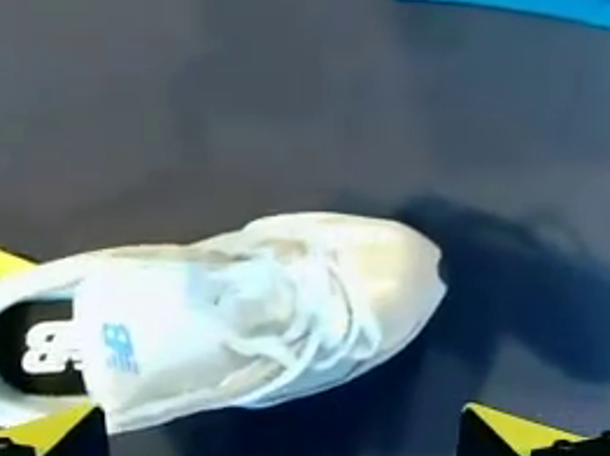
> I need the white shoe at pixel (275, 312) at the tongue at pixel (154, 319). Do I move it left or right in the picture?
Left
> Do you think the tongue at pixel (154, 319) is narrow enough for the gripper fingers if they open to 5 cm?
No
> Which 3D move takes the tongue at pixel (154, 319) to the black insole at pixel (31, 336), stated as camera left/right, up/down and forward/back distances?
8.8 cm left, 2.1 cm down, 4.4 cm forward
